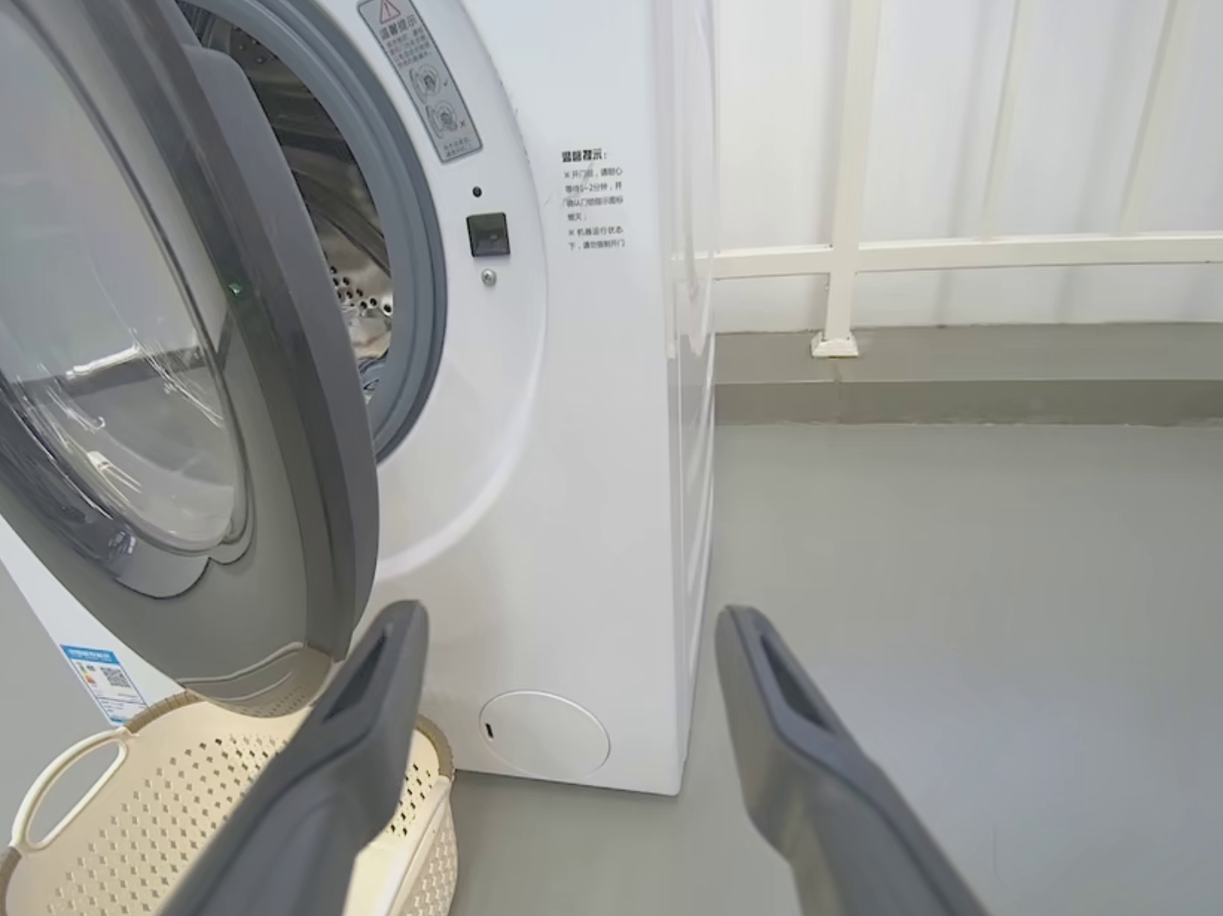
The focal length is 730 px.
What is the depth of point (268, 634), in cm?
33.5
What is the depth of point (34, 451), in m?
0.483
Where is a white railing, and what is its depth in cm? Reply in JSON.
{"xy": [1083, 249], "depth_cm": 101.3}
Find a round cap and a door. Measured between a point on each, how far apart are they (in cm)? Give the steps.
Round cap: at (545, 733), depth ~ 55.7 cm
Door: at (298, 415), depth ~ 24.1 cm
Offset in the image plane ~ 22.0 cm
Depth offset = 55.7 - 24.1 = 31.6 cm
Straight-line distance = sqrt(offset in the image plane**2 + depth offset**2) = sqrt(22.0**2 + 31.6**2) = 38.5 cm
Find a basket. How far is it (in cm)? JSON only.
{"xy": [192, 802], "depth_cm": 59.2}
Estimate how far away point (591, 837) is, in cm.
56.4
